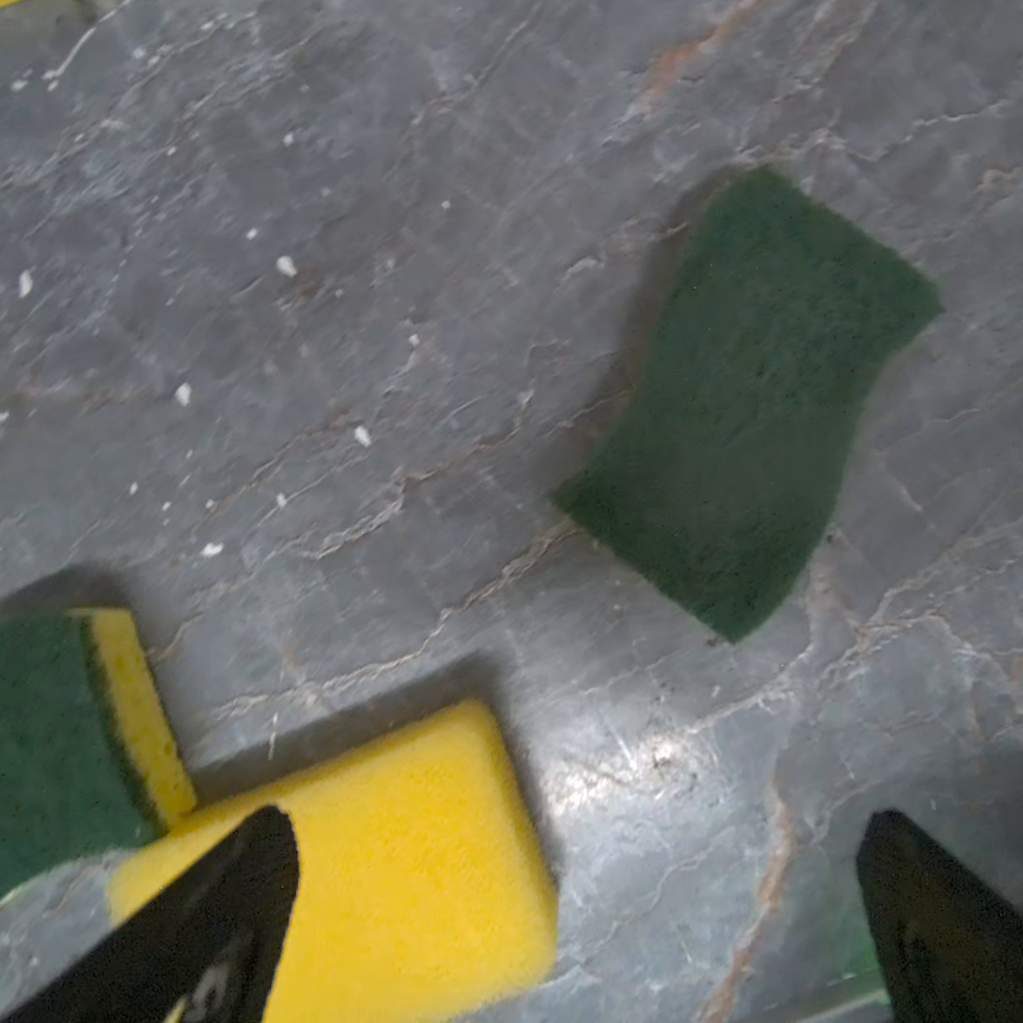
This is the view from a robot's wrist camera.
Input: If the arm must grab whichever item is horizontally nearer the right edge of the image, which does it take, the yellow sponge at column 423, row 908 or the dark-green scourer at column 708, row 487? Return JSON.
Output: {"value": "the dark-green scourer"}
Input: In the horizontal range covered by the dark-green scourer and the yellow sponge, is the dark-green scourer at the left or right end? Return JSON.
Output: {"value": "right"}
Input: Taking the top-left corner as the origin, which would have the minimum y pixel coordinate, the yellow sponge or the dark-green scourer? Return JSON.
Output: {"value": "the dark-green scourer"}
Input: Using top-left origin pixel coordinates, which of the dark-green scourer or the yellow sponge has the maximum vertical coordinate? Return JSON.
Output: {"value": "the yellow sponge"}
